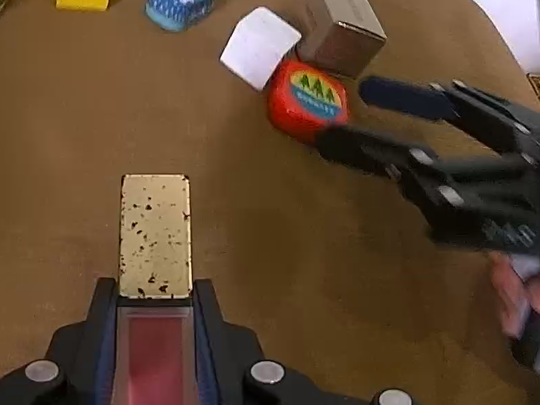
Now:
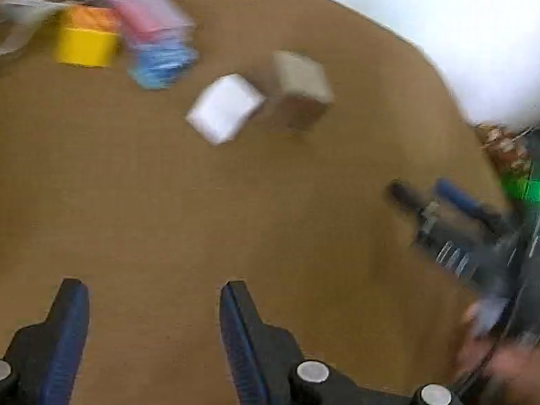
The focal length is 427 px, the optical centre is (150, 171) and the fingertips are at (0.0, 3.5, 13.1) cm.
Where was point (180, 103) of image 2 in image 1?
[200, 46]
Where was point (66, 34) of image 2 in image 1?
out of view
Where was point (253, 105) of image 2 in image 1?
[289, 45]
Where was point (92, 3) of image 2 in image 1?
out of view
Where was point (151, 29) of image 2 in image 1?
out of view
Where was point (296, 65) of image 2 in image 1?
out of view
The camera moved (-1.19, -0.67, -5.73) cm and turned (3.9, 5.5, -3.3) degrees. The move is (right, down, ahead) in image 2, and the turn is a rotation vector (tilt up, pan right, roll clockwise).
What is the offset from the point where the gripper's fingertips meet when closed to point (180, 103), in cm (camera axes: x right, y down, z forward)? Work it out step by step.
In image 1: (200, 46)
Lens distortion: too large to triangulate
Estimated depth ~ 31.1 cm
Right of the camera = (x - centre x) * depth / focal length = (180 - 150) * 31.1 / 427 = 2.2 cm
Down from the camera = (y - centre y) * depth / focal length = (103 - 171) * 31.1 / 427 = -5.0 cm
Offset = (right, down, depth) - fingertips = (2.2, -5.0, 31.1) - (0.0, 3.5, 13.1) = (2.2, -8.5, 18.0) cm
Is that point where the fingertips would close? no
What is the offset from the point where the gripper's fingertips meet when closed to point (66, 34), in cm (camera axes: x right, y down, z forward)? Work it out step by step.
In image 1: out of view, so can't triangulate
Estimated depth ~ 28.1 cm
Right of the camera ~ -5.8 cm
Down from the camera ~ -9.6 cm
Offset = (right, down, depth) - fingertips = (-5.8, -9.6, 28.1) - (0.0, 3.5, 13.1) = (-5.8, -13.1, 15.0) cm
Is that point where the fingertips would close? no
